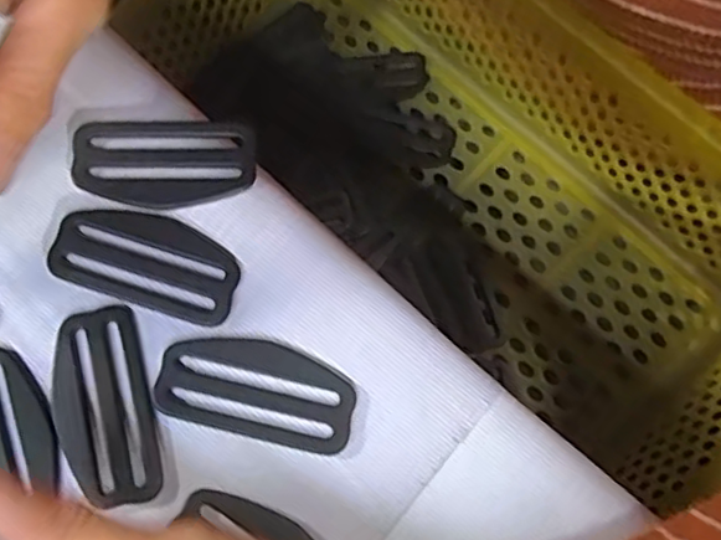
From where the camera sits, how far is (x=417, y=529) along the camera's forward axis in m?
0.21

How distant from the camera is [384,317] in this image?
0.23 m

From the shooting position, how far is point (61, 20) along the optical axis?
0.18 metres

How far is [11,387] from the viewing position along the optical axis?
20.9cm

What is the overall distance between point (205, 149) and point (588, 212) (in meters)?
0.25

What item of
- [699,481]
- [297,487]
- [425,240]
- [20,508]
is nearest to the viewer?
[20,508]

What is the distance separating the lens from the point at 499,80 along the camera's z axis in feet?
1.33

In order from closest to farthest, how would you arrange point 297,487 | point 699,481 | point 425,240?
1. point 297,487
2. point 699,481
3. point 425,240

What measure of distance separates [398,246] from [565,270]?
0.09 meters

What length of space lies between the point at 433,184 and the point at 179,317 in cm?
23.1

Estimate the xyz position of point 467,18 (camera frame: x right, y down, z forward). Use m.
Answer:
(0.051, -0.125, 0.386)

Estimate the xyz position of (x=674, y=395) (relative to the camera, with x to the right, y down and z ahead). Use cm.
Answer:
(15.6, 6.4, 39.7)

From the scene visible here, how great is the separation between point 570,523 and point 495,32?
0.805 feet

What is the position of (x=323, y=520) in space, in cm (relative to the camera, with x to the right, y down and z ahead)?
(-1.1, 7.3, 21.1)

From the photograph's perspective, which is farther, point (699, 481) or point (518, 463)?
point (699, 481)

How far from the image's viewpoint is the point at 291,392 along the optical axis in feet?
0.72

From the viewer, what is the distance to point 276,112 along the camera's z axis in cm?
42.8

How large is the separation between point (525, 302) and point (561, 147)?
8.5 centimetres

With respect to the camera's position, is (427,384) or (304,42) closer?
(427,384)

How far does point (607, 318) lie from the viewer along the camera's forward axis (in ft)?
1.33

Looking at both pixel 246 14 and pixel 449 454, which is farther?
pixel 246 14

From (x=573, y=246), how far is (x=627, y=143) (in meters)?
0.06

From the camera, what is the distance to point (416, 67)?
16.95 inches
